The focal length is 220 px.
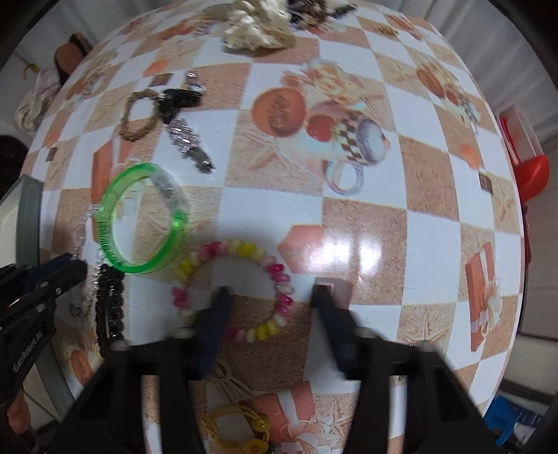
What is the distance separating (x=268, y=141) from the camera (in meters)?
0.14

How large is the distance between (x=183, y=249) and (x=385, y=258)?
0.13m

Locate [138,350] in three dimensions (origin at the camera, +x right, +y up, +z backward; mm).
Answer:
(-54, -45, -65)

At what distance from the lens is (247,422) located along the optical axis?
0.11 m

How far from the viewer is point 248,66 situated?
0.15 m

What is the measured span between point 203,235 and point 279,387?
11.3 cm

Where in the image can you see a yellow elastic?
(237, 426)

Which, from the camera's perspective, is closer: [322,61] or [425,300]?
[425,300]

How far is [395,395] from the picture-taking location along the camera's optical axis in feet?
0.38

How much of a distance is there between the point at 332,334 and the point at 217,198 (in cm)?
10.5

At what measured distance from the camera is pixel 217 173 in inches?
5.39

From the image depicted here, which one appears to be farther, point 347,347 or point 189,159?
point 189,159

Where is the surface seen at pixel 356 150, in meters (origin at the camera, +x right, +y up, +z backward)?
(0.060, 0.063, -0.138)

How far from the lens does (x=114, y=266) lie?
0.13 m

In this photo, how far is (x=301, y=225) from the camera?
0.433ft

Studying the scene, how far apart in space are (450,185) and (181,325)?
0.24 meters

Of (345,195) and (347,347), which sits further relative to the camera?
(345,195)

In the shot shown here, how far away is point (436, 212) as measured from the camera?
0.13m
